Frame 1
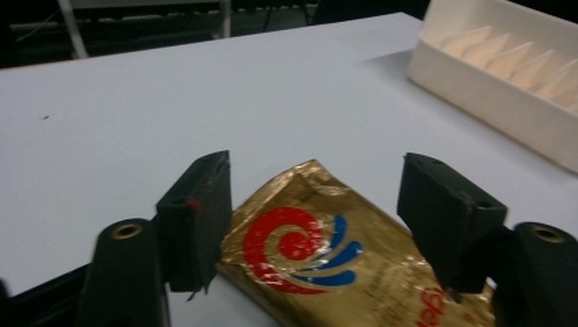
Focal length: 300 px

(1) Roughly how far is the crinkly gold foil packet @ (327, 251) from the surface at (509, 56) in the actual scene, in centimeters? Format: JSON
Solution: {"answer_cm": 30.7}
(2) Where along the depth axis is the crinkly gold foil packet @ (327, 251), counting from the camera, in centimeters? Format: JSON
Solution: {"answer_cm": 14.6}
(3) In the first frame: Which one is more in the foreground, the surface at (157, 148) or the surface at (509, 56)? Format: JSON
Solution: {"answer": "surface at (157, 148)"}
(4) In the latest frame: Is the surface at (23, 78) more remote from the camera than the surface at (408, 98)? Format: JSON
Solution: {"answer": false}
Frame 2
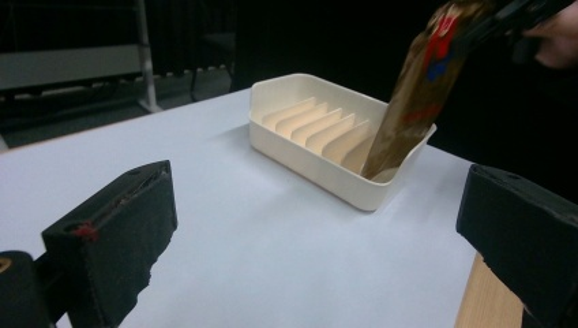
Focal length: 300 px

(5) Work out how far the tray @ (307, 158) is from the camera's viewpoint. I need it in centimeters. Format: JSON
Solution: {"answer_cm": 37.2}
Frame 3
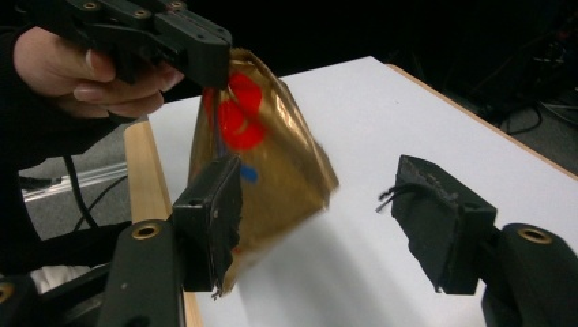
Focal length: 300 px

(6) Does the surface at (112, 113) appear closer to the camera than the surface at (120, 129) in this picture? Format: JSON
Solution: {"answer": true}
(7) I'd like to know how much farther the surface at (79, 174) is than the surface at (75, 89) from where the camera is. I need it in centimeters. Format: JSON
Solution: {"answer_cm": 108.7}
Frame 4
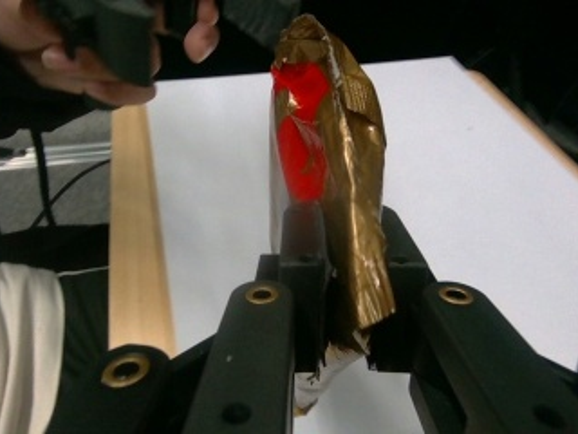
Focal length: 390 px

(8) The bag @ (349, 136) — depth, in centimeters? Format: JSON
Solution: {"answer_cm": 8.9}
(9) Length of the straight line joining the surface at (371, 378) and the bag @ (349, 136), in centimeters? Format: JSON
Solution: {"answer_cm": 26.9}
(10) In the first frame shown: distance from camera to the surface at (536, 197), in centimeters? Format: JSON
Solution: {"answer_cm": 24.2}
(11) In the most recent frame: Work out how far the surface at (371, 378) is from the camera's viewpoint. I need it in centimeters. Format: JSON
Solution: {"answer_cm": 30.8}
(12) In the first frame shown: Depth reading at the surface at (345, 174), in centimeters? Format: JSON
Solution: {"answer_cm": 22.3}
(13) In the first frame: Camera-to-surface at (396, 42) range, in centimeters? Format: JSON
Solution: {"answer_cm": 45.8}
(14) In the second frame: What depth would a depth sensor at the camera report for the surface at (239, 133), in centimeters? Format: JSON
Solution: {"answer_cm": 48.0}
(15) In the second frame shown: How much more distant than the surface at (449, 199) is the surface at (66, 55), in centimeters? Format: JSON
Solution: {"answer_cm": 93.1}
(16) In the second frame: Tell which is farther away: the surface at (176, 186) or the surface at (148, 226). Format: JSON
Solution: {"answer": "surface at (176, 186)"}
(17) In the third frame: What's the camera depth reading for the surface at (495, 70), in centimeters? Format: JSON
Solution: {"answer_cm": 131.9}
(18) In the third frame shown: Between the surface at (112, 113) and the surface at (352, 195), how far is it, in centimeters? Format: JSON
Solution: {"answer_cm": 27.8}
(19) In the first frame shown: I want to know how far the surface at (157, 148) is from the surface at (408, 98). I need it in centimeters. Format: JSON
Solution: {"answer_cm": 26.4}
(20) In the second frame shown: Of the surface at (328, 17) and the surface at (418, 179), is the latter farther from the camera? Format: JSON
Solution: {"answer": false}
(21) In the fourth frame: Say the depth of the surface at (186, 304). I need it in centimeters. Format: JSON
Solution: {"answer_cm": 34.1}
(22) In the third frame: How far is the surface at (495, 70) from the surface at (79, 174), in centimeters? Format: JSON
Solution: {"answer_cm": 189.8}
